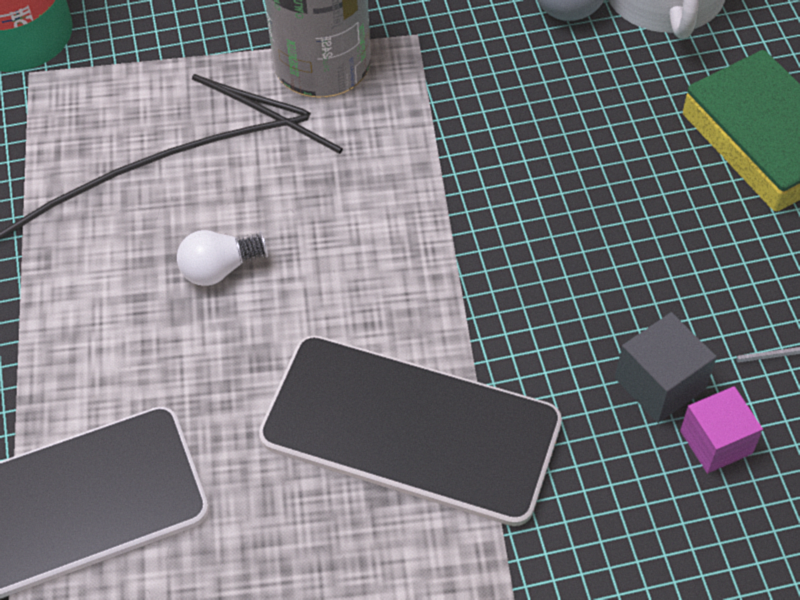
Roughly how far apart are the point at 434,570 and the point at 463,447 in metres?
0.072

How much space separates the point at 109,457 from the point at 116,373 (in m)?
0.060

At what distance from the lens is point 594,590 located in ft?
2.451

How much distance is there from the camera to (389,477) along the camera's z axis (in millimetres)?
775

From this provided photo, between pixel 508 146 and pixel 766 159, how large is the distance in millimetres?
163

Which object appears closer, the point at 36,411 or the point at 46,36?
the point at 36,411

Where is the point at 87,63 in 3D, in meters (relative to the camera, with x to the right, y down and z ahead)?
(-0.214, -0.162, 0.962)

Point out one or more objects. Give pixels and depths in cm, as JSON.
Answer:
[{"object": "bulb", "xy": [216, 255], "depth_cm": 83.4}, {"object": "sponge", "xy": [753, 124], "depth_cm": 88.6}]

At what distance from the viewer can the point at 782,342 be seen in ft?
2.722

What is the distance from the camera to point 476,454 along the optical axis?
781mm

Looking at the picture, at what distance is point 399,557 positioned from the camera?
0.757m

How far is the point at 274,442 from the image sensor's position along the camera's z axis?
0.788 meters

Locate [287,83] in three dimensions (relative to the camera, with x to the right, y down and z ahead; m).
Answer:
(-0.075, -0.144, 0.935)

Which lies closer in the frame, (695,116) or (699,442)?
(699,442)

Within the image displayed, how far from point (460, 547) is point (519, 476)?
0.168ft

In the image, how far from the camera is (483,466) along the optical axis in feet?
2.550

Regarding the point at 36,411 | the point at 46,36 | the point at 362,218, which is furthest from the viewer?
the point at 46,36

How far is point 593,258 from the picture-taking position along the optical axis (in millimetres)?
865
